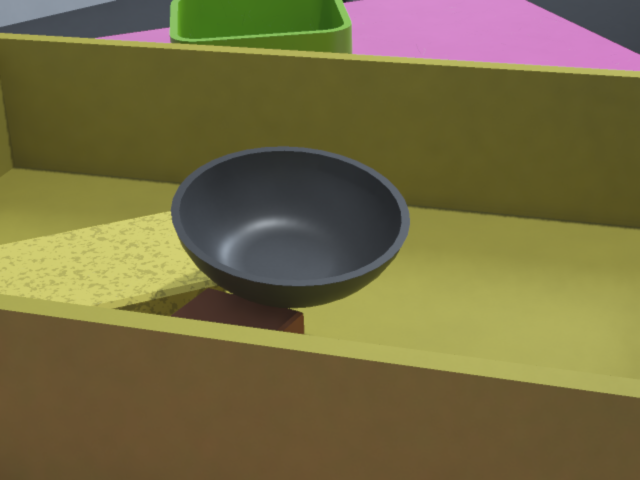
The true width of the bowl is 8.2 centimeters.
The bowl has a depth from the camera of 45.8 centimeters.
